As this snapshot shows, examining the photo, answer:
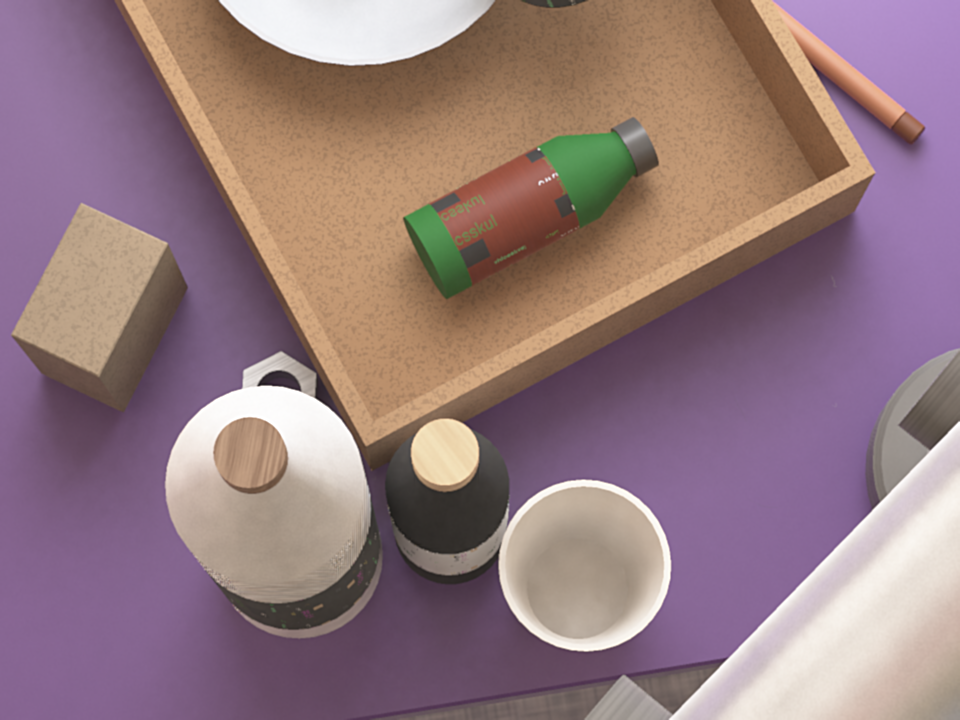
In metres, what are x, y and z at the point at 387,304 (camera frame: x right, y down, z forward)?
(-0.050, -0.030, 1.398)

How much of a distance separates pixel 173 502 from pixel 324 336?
0.206 metres

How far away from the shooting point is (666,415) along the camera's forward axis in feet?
4.555

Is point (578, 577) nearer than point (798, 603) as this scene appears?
No

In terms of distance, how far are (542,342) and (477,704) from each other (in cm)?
20.2

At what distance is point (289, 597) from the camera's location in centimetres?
119.5

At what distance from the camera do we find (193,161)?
1.418 m

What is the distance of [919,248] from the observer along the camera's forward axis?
140.8 centimetres

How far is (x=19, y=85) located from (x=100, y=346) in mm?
204

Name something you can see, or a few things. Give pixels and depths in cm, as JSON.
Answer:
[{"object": "cup", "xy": [584, 565], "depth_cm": 136.7}]

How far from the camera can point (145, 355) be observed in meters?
1.376

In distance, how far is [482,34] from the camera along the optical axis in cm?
143.1

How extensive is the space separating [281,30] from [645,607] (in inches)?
14.73

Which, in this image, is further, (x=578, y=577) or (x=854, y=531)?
(x=578, y=577)

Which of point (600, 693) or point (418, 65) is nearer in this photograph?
point (418, 65)

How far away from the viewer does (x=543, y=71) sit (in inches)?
56.15

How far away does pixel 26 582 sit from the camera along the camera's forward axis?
1.369 m

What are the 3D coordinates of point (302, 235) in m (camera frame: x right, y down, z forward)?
(-0.097, -0.068, 1.406)
